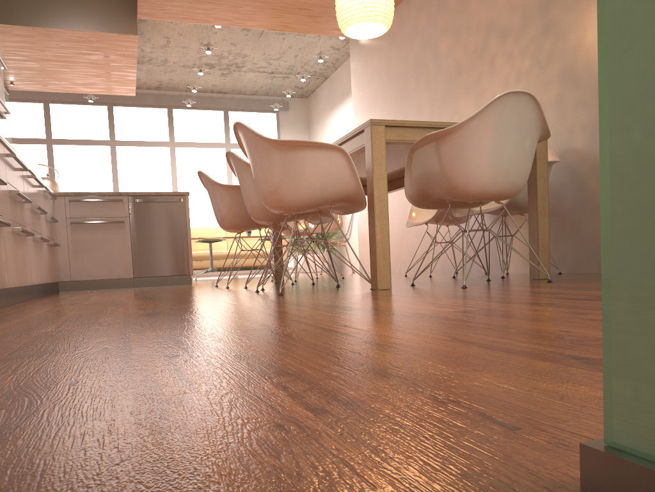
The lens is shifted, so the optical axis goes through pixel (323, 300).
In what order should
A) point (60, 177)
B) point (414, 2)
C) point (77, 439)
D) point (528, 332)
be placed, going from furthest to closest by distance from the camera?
1. point (60, 177)
2. point (414, 2)
3. point (528, 332)
4. point (77, 439)

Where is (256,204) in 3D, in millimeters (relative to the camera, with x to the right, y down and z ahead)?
(-405, -589, 3436)

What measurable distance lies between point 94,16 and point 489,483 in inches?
263

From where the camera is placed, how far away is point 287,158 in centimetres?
268

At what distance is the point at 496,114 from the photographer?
252 centimetres

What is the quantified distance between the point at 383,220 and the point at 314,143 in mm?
484

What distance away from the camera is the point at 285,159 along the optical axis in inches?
105

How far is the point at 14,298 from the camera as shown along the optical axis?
313cm

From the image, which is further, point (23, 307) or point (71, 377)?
point (23, 307)

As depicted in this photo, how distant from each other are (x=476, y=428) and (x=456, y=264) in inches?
180

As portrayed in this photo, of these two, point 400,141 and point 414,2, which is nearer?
point 400,141

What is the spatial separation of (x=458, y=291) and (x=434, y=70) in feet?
12.2

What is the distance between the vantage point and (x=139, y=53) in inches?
332

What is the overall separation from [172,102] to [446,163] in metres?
8.80

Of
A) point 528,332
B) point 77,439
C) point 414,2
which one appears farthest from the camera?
point 414,2

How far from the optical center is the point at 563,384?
0.60 m

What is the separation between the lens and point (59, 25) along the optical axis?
5.68m

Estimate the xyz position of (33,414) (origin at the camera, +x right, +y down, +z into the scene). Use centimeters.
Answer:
(-30, 12, 58)

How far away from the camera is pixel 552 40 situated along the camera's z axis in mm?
3866

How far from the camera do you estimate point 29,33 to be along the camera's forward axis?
5.76 m

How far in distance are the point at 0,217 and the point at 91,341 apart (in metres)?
2.08

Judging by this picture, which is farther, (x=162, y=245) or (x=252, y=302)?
(x=162, y=245)

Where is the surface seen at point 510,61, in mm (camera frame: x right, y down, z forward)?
(1424, -1823, 4300)
